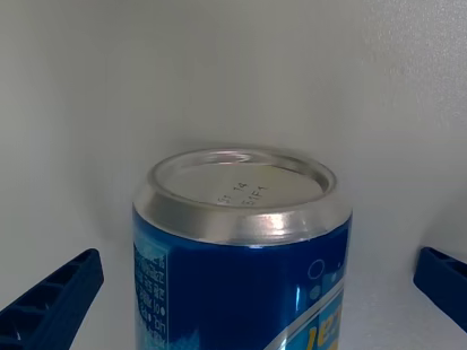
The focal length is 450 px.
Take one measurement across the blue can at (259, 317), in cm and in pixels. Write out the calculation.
True size: about 4.7 cm
Opposite edges: (137, 317), (340, 317)
Size in the image = 340 - 137 = 203 px
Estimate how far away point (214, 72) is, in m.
0.13
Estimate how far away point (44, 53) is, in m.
0.14
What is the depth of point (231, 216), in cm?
8.8
